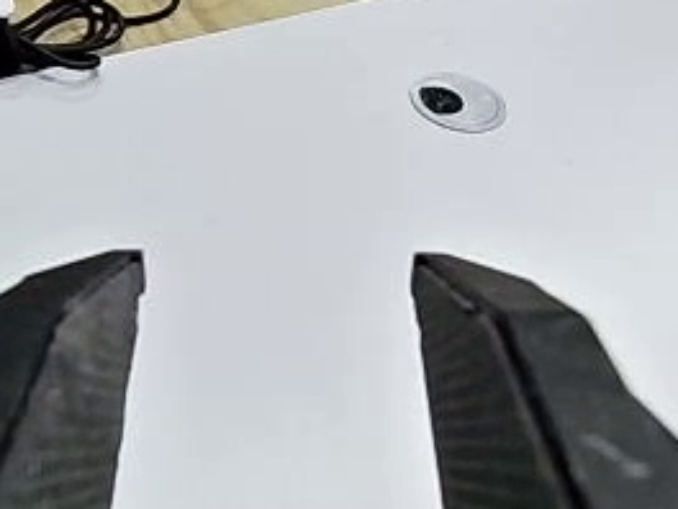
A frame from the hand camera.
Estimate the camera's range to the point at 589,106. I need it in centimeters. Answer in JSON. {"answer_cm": 50.7}
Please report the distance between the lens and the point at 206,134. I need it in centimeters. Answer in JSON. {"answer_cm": 42.9}
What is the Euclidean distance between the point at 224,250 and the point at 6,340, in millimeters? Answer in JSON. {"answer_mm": 301}
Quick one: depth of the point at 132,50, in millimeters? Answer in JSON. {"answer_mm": 495}
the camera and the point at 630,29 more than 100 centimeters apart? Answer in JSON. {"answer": false}
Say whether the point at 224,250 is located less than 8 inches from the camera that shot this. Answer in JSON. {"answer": false}
